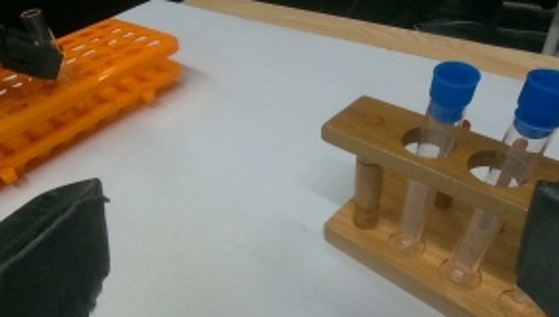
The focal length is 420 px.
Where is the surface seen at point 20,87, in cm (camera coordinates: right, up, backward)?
(-22.1, 6.0, -35.1)

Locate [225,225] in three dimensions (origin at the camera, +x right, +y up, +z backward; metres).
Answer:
(-0.035, -0.044, -0.272)

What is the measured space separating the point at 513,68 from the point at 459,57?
54mm

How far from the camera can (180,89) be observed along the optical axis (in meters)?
0.420

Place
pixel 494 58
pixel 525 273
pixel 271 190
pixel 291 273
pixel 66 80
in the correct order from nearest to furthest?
pixel 525 273 → pixel 291 273 → pixel 271 190 → pixel 66 80 → pixel 494 58

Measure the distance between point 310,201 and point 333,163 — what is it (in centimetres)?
4.3

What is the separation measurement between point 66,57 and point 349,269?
0.328m

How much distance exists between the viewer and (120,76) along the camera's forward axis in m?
0.364

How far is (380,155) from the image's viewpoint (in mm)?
183

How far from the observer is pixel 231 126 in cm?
36.0

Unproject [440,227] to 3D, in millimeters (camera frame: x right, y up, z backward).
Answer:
(89, -38, -233)

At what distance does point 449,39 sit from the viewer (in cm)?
48.7

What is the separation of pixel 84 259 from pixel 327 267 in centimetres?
18.0

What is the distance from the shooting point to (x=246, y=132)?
351mm

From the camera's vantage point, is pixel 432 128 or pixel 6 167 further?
pixel 6 167

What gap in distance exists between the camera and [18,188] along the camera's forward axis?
322 millimetres

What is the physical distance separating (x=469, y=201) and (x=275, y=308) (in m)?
0.115

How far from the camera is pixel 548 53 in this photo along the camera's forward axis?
1513 mm

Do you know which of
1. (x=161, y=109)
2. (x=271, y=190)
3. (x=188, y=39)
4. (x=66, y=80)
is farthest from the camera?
(x=188, y=39)

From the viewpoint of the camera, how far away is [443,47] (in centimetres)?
47.4

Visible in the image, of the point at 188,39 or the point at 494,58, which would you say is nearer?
the point at 494,58

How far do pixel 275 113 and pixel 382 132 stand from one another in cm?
18.7

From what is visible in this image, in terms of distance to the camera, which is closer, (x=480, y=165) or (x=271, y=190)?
(x=480, y=165)
